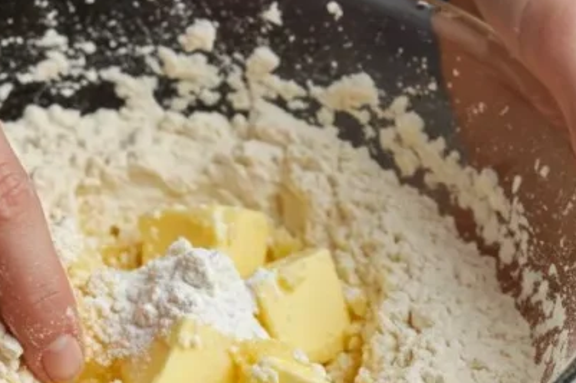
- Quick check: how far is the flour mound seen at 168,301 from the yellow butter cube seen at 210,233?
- 3.6 centimeters.
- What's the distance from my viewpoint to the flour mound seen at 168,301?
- 47.2 centimeters.
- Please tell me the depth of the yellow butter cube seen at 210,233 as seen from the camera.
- 50.2 centimeters.
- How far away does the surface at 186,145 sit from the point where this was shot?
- 54.4 centimeters.
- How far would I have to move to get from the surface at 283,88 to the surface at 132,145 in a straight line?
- 4.2 centimeters.
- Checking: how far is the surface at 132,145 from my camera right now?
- 53.9 centimeters.
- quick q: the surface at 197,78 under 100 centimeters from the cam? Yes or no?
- Yes.
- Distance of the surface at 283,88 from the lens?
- 54.7 centimeters.
